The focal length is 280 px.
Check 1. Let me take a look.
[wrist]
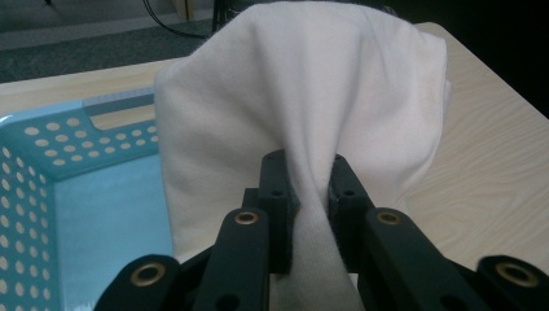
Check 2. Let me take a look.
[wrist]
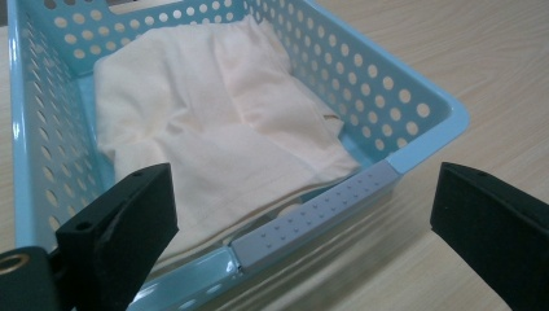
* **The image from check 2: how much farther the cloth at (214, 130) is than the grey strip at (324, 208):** 106 millimeters
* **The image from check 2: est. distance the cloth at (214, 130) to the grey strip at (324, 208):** 132 millimeters
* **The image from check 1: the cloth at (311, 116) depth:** 91 millimeters
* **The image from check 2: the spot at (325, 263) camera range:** 182 millimeters
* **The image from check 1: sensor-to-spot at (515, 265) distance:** 57 millimeters
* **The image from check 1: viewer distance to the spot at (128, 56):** 1266 millimeters
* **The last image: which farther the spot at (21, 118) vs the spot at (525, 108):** The spot at (525, 108)
